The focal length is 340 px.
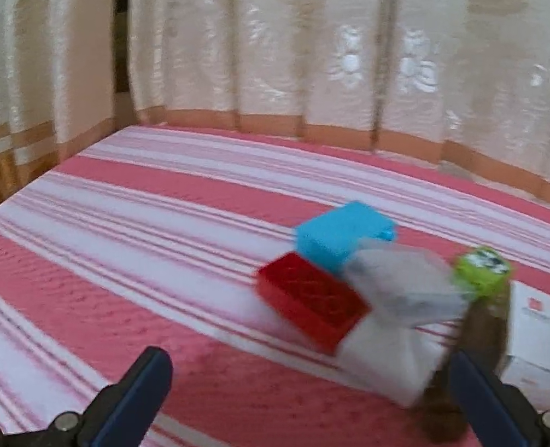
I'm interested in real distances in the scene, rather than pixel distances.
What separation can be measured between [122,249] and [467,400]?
26.1cm

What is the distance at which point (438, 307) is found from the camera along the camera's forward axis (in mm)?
167

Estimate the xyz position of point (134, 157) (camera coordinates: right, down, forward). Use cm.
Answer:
(-19.1, -9.1, 42.2)

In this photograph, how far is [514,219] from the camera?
1.021 ft

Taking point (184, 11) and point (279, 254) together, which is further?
point (184, 11)

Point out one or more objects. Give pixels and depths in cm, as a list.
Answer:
- woven pink-striped cloth [100, 236]: 27.5 cm
- bed [155, 263]: 24.4 cm

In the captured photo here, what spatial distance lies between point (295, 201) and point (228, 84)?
8.59 inches

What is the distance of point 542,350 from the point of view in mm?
136

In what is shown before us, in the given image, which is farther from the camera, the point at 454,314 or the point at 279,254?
the point at 279,254

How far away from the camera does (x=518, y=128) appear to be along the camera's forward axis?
0.329 m

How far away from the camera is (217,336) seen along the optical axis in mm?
188

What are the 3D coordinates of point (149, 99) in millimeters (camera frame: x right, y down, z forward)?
(-203, -200, 486)

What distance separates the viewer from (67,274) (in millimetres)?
231

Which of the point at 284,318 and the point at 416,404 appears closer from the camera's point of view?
the point at 416,404

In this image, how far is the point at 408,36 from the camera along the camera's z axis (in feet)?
1.028

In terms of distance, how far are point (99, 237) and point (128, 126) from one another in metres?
0.317

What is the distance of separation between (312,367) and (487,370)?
0.108m

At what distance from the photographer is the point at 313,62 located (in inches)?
14.84
